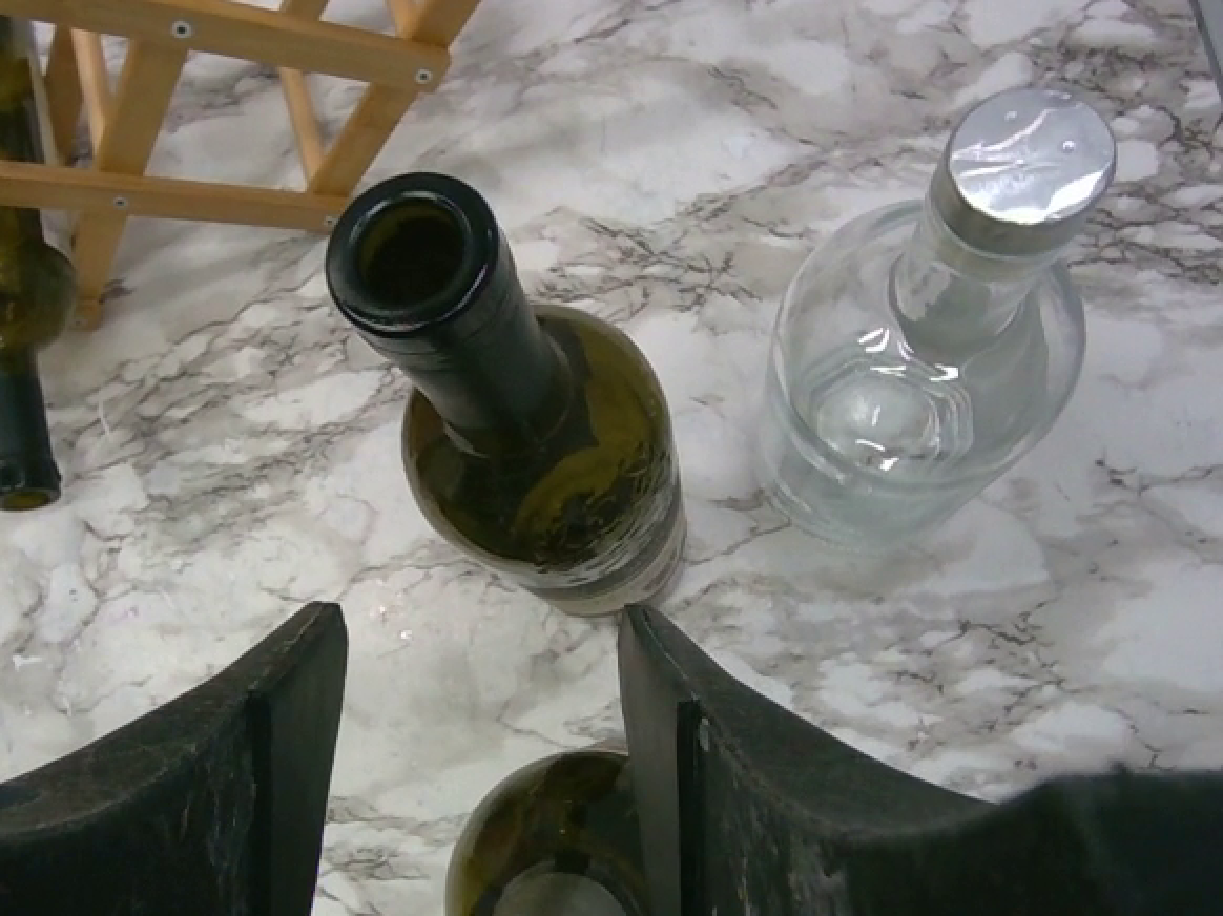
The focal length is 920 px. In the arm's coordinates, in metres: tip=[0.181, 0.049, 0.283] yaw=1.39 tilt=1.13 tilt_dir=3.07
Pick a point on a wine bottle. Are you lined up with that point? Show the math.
Wine bottle: pixel (530, 847)
Where the gripper would land if it went straight down: (640, 697)
Error right in the picture ≈ -0.008 m
Error up in the picture ≈ -0.042 m
Picture right, in the arm's axes = (cos(yaw), sin(yaw)) = (cos(1.39), sin(1.39)) = (0.180, 0.984)
Picture up, in the arm's axes = (-sin(yaw), cos(yaw)) = (-0.984, 0.180)
Move = error right * picture right + error up * picture up = -0.008 * (0.180, 0.984) + (-0.042) * (-0.984, 0.180) = (0.040, -0.015) m
Goal = tip + move = (0.181, 0.049) + (0.040, -0.015) = (0.221, 0.034) m
Distance to move = sqrt(0.040^2 + (-0.015)^2) = 0.043 m
Lined up (within 0.02 m)? 0.043 >= 0.02, so no
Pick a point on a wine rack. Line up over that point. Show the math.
Wine rack: pixel (148, 188)
Where the gripper would land if it went straight down: (640, 697)
Error right in the picture ≈ -0.209 m
Error up in the picture ≈ 0.229 m
Picture right, in the arm's axes = (cos(yaw), sin(yaw)) = (cos(1.39), sin(1.39)) = (0.180, 0.984)
Picture up, in the arm's axes = (-sin(yaw), cos(yaw)) = (-0.984, 0.180)
Move = error right * picture right + error up * picture up = -0.209 * (0.180, 0.984) + 0.229 * (-0.984, 0.180) = (-0.263, -0.164) m
Goal = tip + move = (0.181, 0.049) + (-0.263, -0.164) = (-0.082, -0.115) m
Distance to move = sqrt((-0.263)^2 + (-0.164)^2) = 0.310 m
Lined up already (within 0.02 m)? 0.310 >= 0.02, so no
